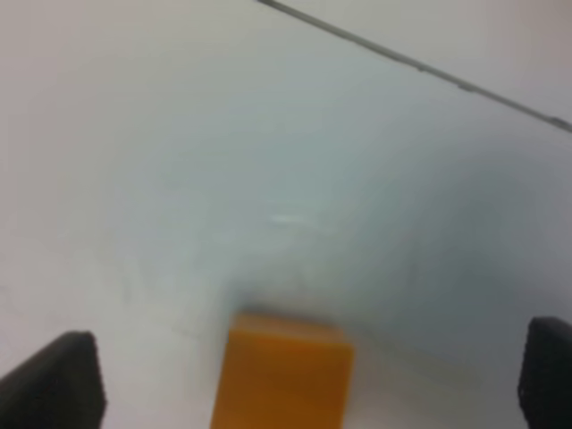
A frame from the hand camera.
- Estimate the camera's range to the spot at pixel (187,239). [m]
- Maybe 0.213 meters.
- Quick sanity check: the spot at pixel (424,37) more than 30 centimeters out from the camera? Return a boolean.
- False
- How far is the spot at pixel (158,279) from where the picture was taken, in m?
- Looks like 0.213 meters.
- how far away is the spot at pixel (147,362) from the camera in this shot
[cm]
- About 20.9 centimeters from the camera.
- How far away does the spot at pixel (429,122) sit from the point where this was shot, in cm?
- About 20.7 centimeters.
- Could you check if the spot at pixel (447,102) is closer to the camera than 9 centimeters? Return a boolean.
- False
